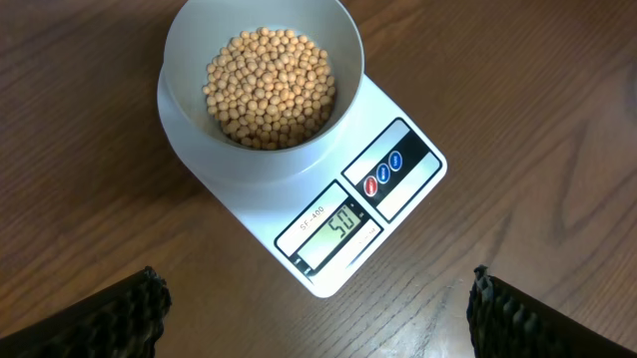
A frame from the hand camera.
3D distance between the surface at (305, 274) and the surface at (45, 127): 24 cm
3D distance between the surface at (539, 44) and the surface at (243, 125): 29 cm
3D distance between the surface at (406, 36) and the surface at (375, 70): 5 cm
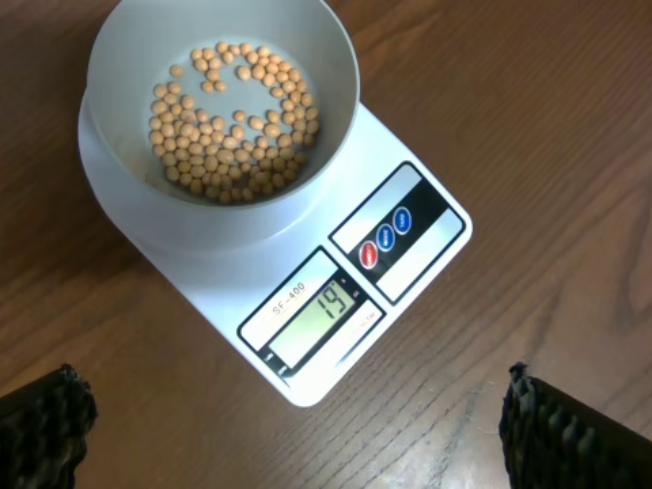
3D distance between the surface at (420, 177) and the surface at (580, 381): 16 cm
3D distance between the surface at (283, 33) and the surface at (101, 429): 24 cm
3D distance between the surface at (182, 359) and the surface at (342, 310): 10 cm
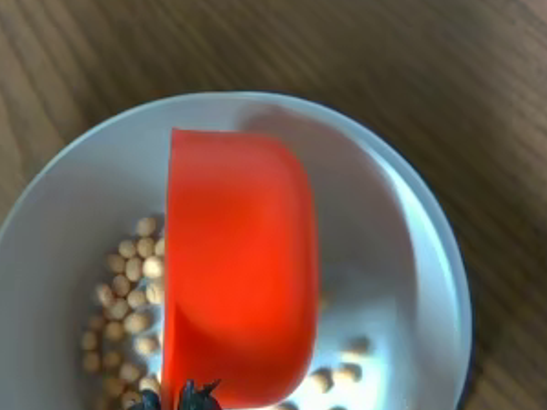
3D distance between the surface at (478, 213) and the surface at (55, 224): 15 cm
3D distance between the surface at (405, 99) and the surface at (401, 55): 2 cm
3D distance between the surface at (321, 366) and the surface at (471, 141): 11 cm
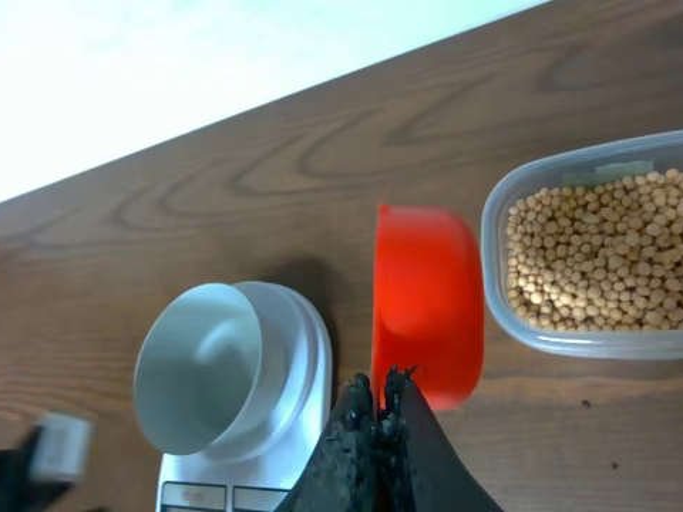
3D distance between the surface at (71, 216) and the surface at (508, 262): 63 cm
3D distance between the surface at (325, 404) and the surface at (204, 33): 37 cm
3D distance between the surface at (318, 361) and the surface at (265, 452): 8 cm
